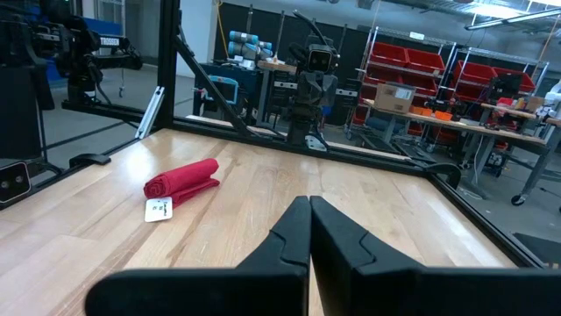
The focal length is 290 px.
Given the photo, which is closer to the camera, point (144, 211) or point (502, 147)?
point (144, 211)

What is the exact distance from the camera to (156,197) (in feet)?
1.312

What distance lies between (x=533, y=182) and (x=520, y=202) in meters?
0.216

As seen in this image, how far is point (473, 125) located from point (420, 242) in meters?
2.760

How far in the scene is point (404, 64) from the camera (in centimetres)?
332.4

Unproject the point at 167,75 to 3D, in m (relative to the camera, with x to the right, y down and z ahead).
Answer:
(-0.277, -0.200, 0.689)

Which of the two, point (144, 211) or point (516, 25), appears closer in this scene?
point (144, 211)

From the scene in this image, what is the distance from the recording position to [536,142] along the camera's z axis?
257.2 cm

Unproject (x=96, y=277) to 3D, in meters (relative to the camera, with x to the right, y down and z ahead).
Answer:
(-0.175, 0.113, 0.266)

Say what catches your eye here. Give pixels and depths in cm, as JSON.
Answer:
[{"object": "towel", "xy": [182, 181], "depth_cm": 42.6}]

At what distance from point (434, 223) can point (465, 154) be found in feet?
11.022

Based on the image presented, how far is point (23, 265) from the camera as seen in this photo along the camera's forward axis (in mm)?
260

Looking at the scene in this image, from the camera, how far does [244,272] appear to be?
3.5 centimetres

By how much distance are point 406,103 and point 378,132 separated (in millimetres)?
669

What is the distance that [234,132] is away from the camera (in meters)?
0.747

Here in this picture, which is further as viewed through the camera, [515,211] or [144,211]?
[515,211]

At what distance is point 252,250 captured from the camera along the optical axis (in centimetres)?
34.5

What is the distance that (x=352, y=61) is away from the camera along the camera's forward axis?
351.3 cm
